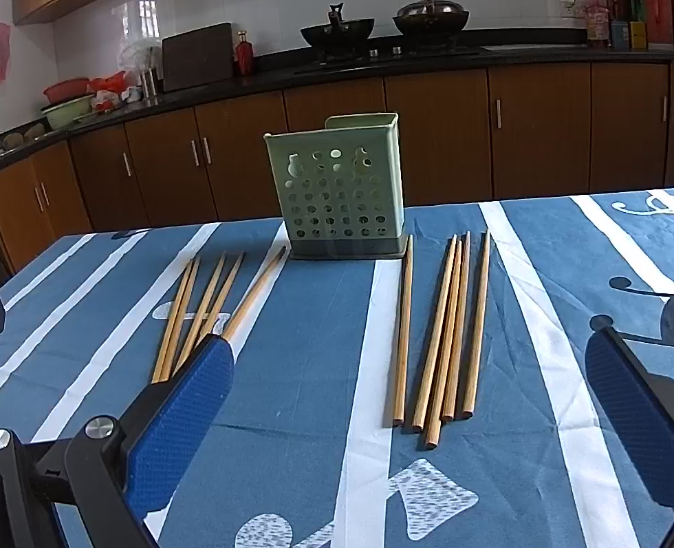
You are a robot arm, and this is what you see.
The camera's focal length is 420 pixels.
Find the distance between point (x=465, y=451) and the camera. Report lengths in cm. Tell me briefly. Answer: About 22.7 cm.
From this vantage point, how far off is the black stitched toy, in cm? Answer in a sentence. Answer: No black stitched toy in view, so I can't say.
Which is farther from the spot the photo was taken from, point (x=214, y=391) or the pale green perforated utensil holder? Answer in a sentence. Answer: The pale green perforated utensil holder is further away.
